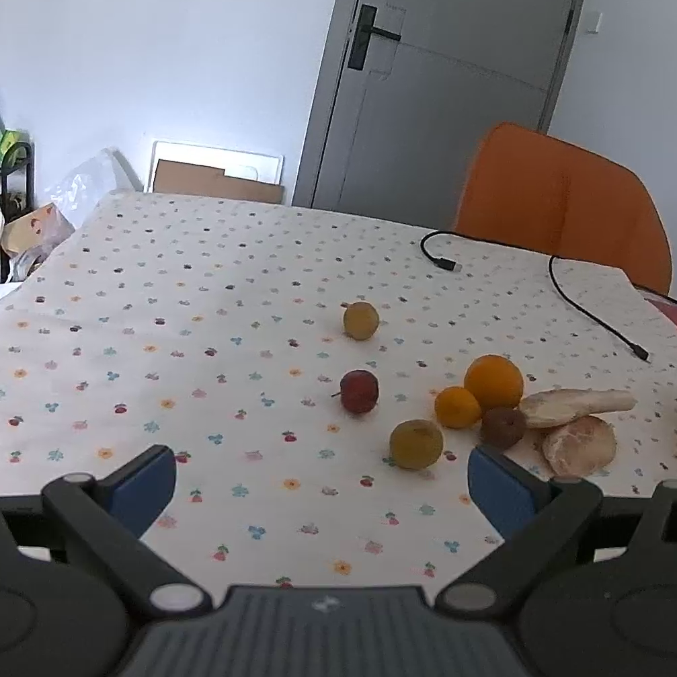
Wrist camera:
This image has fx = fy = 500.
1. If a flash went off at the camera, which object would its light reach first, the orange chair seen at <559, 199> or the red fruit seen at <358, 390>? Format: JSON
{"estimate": "the red fruit"}
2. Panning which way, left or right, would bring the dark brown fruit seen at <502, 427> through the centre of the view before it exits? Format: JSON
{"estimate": "right"}
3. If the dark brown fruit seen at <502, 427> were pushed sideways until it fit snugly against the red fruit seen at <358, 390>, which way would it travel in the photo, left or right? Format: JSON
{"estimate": "left"}
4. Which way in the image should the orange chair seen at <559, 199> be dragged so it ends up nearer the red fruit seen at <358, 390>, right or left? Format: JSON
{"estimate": "left"}
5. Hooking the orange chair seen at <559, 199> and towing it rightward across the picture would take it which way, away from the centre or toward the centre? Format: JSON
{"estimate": "away from the centre"}
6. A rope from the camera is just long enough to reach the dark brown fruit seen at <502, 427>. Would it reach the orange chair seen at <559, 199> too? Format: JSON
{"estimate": "no"}
